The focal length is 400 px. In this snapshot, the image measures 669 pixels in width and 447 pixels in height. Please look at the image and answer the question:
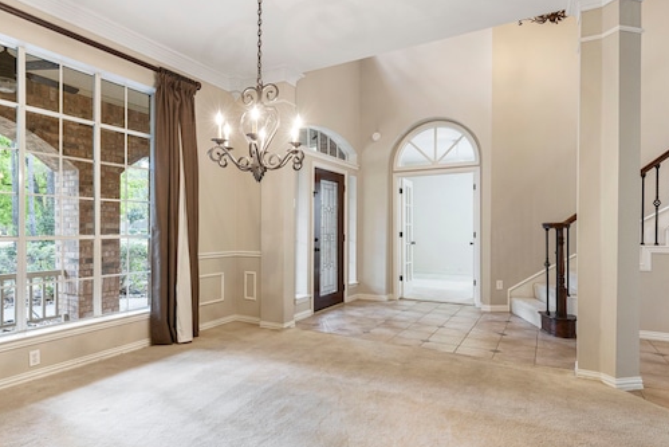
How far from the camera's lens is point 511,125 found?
6008mm

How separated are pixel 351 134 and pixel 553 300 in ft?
12.6

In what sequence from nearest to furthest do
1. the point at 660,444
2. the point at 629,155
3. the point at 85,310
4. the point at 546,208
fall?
1. the point at 660,444
2. the point at 629,155
3. the point at 85,310
4. the point at 546,208

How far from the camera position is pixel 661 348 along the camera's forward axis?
402cm

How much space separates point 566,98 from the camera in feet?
18.7

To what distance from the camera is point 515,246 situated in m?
5.96

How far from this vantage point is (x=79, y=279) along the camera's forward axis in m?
3.51

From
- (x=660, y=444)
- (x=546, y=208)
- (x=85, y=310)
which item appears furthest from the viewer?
(x=546, y=208)

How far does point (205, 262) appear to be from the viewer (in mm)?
4666

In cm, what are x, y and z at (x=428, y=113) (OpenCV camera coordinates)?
(150, -176, 653)

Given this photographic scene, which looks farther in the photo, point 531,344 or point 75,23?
point 531,344

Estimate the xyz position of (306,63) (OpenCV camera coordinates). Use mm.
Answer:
(-331, -1836, 4643)

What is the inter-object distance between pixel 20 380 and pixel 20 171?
5.24ft

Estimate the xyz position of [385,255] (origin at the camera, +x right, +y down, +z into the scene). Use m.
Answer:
(0.85, 0.55, 6.82)

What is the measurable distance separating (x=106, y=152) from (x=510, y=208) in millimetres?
5271

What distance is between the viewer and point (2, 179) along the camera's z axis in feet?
9.83

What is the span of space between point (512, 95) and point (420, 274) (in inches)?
198

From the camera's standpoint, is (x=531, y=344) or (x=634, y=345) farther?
(x=531, y=344)

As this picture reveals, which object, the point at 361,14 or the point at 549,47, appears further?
the point at 549,47

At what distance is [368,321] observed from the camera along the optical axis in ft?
17.2

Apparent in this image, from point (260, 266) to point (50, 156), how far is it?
2.48 m

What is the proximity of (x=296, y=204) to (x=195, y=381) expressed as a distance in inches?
120

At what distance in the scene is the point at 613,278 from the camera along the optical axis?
3063 mm
